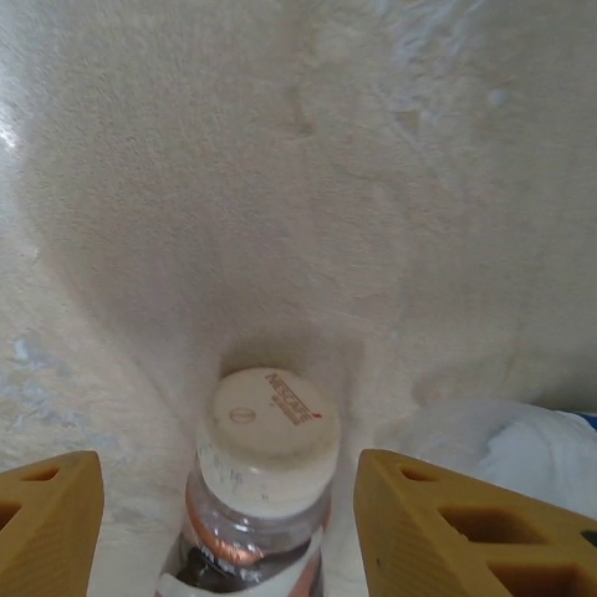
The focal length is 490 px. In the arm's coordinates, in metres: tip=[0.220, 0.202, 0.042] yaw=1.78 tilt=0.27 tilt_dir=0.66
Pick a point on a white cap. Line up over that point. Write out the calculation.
White cap: at (269, 429)
Where the gripper would land: (222, 416)
Gap right in the image ≈ 0.010 m
Gap up in the image ≈ -0.003 m
Image right, in the arm's axes = (cos(yaw), sin(yaw)) = (cos(1.78), sin(1.78)) = (-0.208, 0.978)
Image up, in the arm's axes = (-sin(yaw), cos(yaw)) = (-0.978, -0.208)
Move = gap right * image right + gap up * image up = 0.010 * (-0.208, 0.978) + (-0.003) * (-0.978, -0.208) = (0.001, 0.010) m
Target = tip + move = (0.220, 0.202) + (0.001, 0.010) = (0.221, 0.212) m
Length of the move = sqrt(0.001^2 + 0.010^2) = 0.010 m
Lined up to begin with (within 0.02 m)? 0.010 < 0.02, so yes
